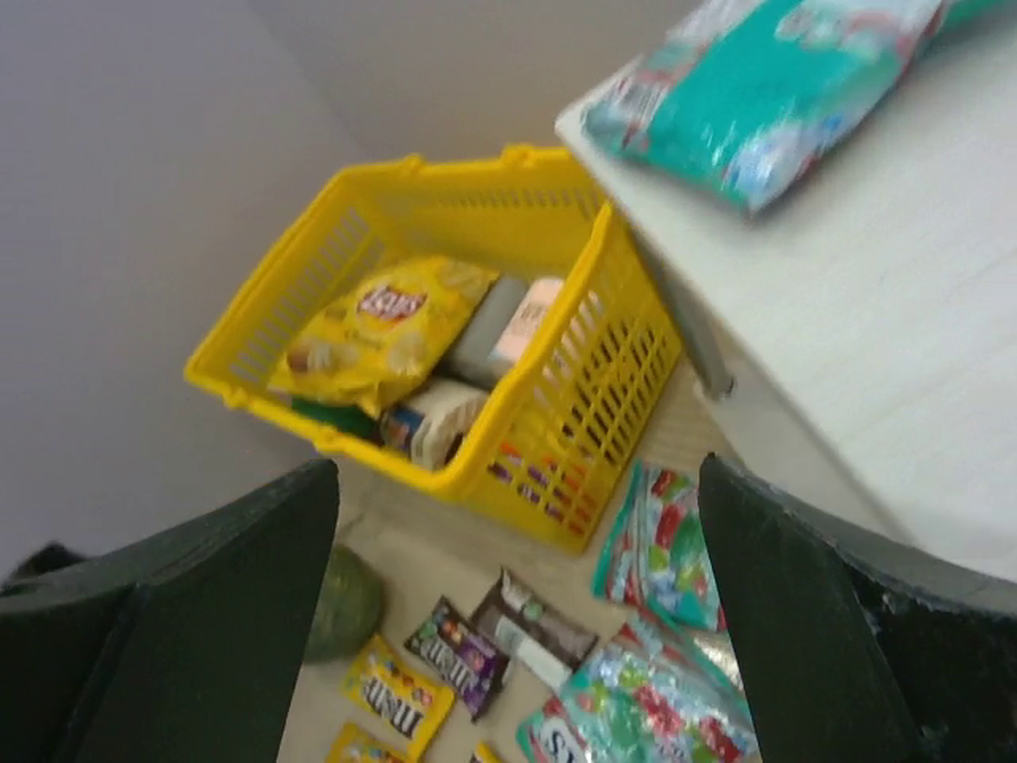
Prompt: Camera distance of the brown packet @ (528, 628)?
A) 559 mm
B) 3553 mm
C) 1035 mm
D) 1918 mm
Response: A

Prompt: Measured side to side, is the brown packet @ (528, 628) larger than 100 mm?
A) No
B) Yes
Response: A

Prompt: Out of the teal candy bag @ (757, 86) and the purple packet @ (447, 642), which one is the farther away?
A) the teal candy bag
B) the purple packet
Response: B

